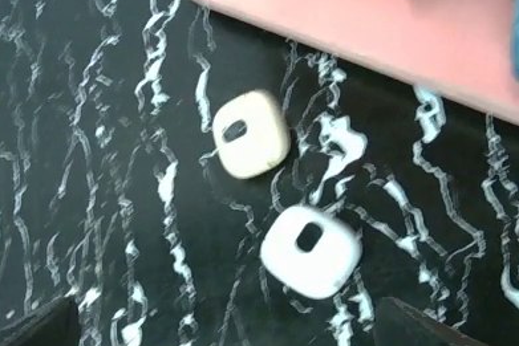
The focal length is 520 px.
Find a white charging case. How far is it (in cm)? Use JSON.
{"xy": [309, 249], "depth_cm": 28.8}
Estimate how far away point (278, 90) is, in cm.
34.6
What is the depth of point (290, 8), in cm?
32.2
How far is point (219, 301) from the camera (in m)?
0.332
